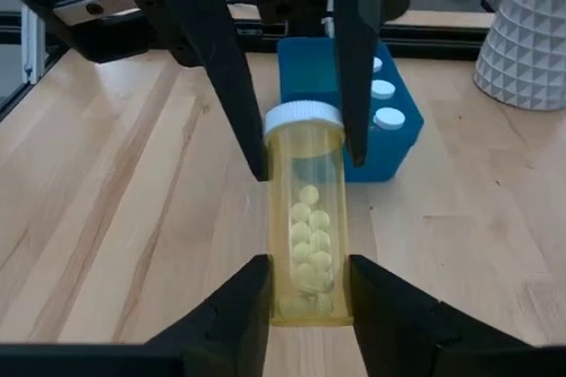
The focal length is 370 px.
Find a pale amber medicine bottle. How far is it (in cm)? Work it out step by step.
Pixel: (305, 126)
Endpoints: (304, 101), (311, 325)
Size in the image = √((311 − 304)² + (325 − 101)²) = 224 px
Actual size ≈ 6.5 cm
Distance = focal length × actual size / size in the image = 370 × 6.5 / 224 = 10.7 cm
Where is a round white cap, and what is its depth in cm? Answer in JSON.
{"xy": [389, 118], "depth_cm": 32.7}
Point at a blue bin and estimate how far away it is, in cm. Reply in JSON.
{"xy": [307, 60], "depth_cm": 43.9}
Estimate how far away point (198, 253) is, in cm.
30.3
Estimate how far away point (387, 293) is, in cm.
7.8
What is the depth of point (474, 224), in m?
0.327
